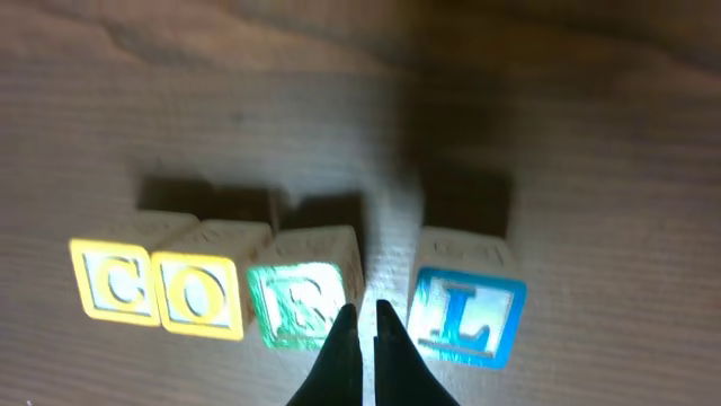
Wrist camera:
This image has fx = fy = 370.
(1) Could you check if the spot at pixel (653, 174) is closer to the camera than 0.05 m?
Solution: no
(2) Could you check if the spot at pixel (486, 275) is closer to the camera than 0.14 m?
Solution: yes
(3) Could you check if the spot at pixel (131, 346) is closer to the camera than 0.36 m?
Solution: yes
